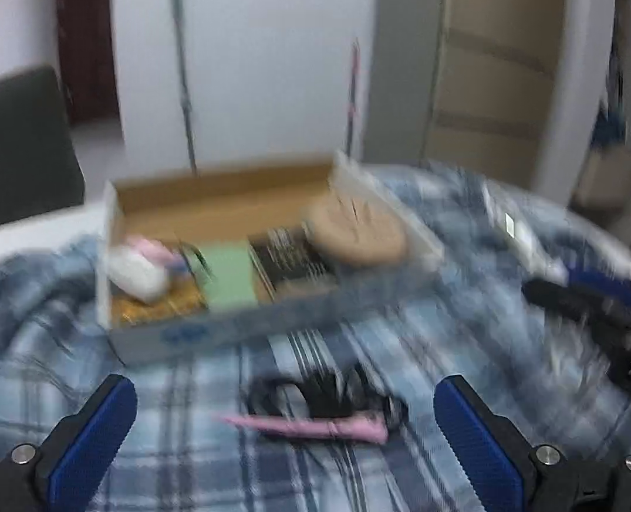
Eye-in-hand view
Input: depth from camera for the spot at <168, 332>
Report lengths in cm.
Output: 18.9 centimeters.
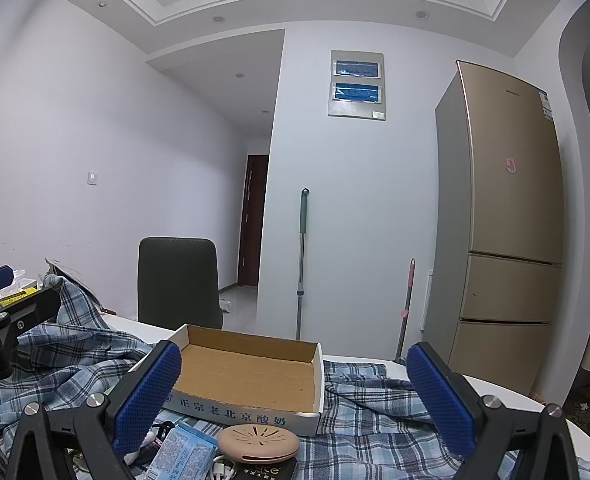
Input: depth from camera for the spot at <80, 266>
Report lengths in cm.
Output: 144.4 centimeters.
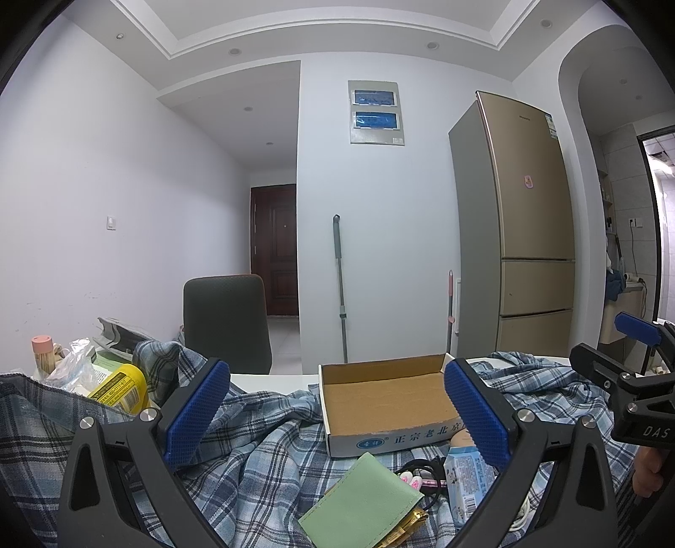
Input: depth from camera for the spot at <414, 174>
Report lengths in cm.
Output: 137.3 centimeters.
